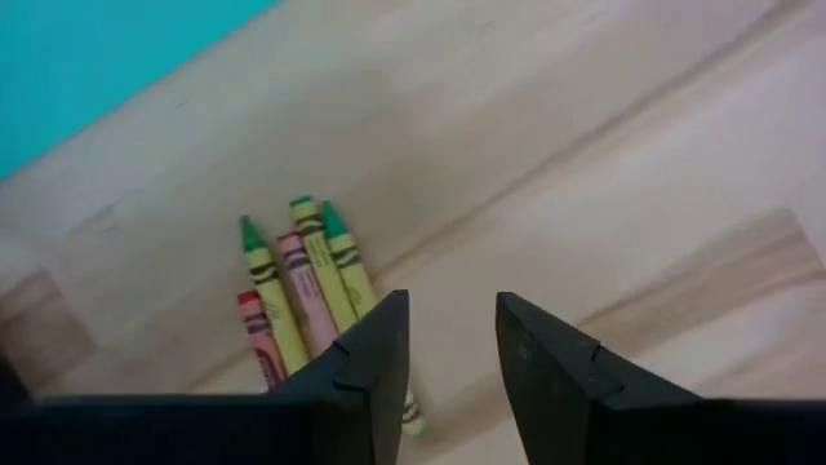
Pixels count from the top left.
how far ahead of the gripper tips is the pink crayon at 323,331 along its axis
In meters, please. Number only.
0.034

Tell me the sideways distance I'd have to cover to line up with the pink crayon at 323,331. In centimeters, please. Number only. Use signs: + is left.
4.4

